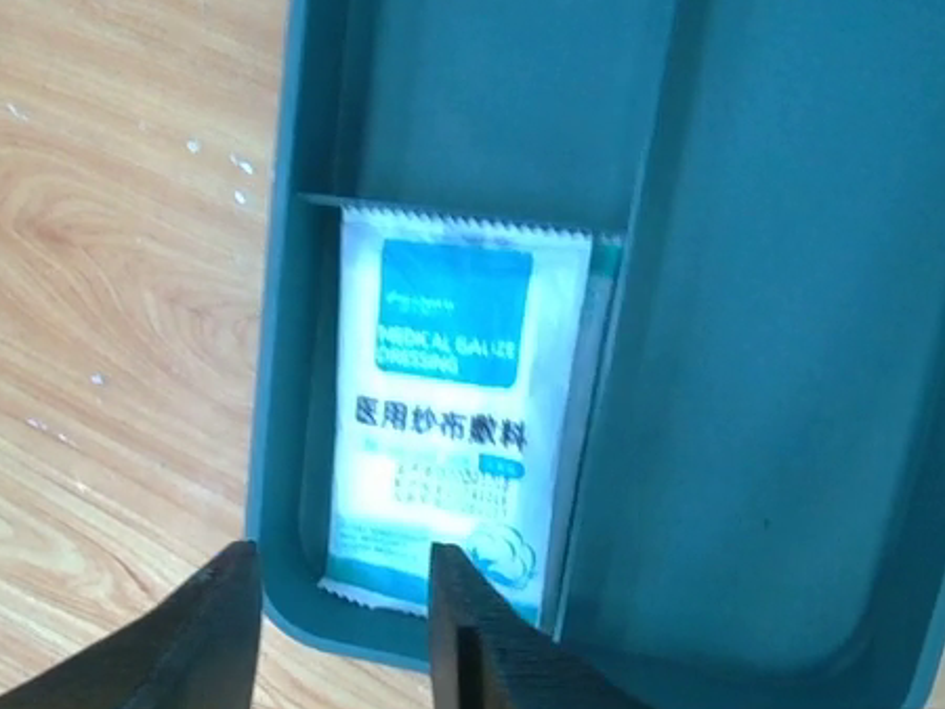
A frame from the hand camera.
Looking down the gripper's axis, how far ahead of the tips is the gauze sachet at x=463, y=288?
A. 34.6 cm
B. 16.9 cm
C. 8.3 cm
C
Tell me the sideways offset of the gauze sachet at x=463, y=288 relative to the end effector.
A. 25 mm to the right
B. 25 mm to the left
A
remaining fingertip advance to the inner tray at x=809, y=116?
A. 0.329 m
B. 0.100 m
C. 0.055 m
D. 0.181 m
B
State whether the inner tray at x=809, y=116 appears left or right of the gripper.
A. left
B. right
B
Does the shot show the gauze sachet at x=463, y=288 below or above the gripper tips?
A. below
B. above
B
